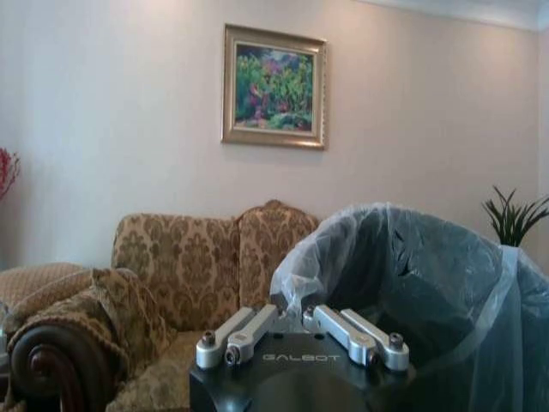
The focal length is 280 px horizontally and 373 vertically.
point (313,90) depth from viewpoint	7 feet
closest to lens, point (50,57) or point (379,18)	point (50,57)
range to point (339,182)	7 feet
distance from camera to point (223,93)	7 feet
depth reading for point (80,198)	6 feet
